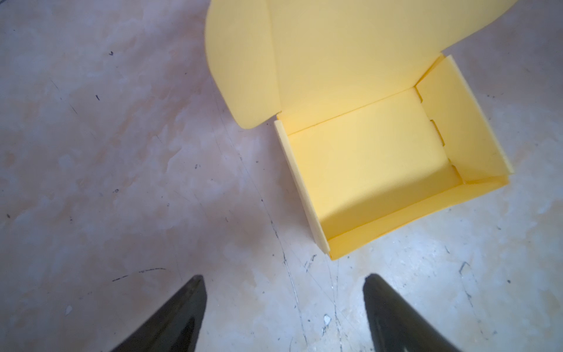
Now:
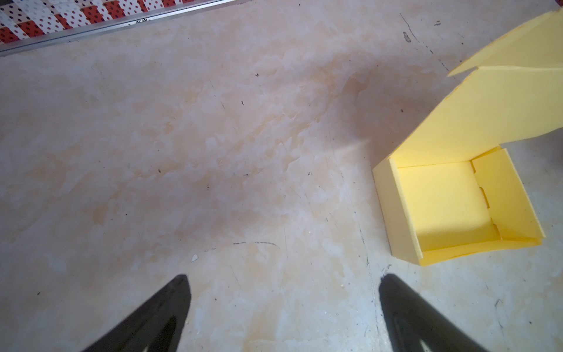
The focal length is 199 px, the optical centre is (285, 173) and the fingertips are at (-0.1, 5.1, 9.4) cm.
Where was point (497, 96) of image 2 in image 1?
out of view
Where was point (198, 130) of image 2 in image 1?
[47, 150]
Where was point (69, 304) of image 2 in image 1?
out of view
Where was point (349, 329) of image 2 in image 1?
[269, 348]
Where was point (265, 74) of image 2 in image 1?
[122, 49]
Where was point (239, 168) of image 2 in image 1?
[105, 185]
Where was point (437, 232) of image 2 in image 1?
[372, 197]
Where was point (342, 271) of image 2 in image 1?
[253, 279]
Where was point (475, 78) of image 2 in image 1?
out of view
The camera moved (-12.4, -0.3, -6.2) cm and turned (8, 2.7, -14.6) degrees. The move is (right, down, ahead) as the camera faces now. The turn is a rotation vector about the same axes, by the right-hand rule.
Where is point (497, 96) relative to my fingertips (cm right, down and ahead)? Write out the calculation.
Same point in image 1: out of view, so can't triangulate
Estimated depth ≈ 15.3 cm
Right of the camera ≈ 16.4 cm
Down from the camera ≈ -5.6 cm
Offset = (right, down, depth) − fingertips = (16.4, -5.6, 15.3) − (-0.1, 5.1, 9.4) = (16.5, -10.7, 5.9) cm
Between the fingers? no
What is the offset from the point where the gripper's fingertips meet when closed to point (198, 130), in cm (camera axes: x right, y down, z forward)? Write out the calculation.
Same point in image 1: (47, 150)
Lens distortion: small
Without the rotation = (47, 150) rotated by (-8, -2.7, 14.6) degrees = (41, 115)
Disparity in x = 41 − 198 = -157 px
Pixels from centre = 41 − 285 = -244 px
Depth = (focal length × move right − pixels from centre × move ahead) / disparity = (199 × (-12.4) − (-244) × (-6.2)) / (-157) = (-2467.6 − 1512.8) / (-157) = -3980.4 / (-157) = 25.4 cm
Right of the camera ≈ -11.2 cm
Down from the camera ≈ -5.2 cm
Offset = (right, down, depth) − fingertips = (-11.2, -5.2, 25.4) − (-0.1, 5.1, 9.4) = (-11.1, -10.3, 16.0) cm
Between the fingers? no
